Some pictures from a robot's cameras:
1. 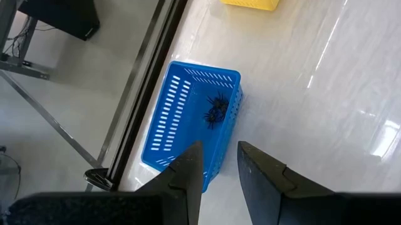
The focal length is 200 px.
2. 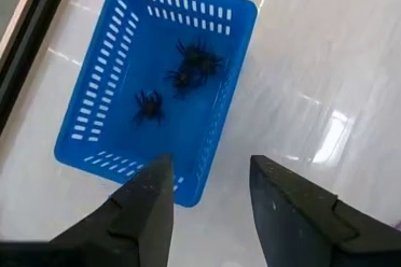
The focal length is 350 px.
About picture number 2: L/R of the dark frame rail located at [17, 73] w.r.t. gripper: left
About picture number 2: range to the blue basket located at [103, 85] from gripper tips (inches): 7.8
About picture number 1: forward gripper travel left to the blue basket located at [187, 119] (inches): 8.2
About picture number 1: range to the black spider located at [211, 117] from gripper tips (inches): 7.7
